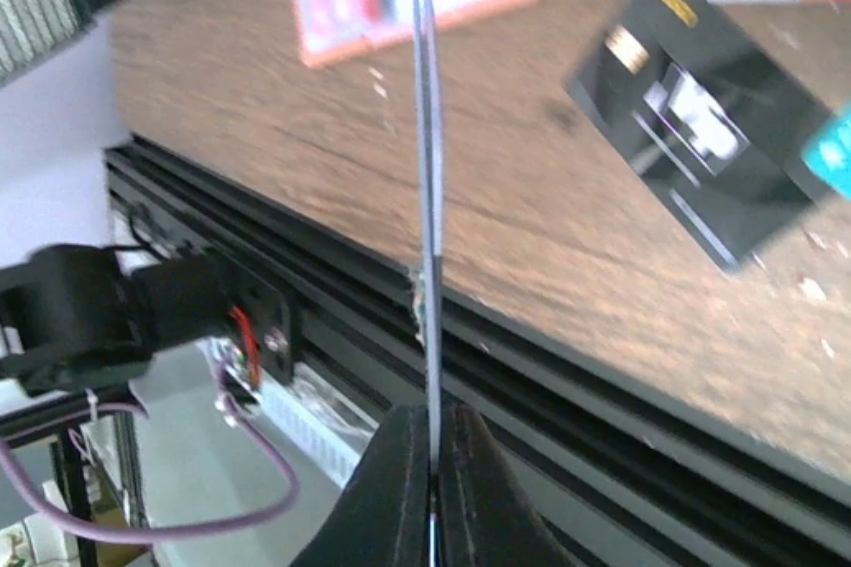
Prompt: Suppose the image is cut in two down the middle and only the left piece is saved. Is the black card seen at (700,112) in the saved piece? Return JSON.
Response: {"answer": "no"}

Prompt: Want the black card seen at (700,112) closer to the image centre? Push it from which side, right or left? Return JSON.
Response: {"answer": "right"}

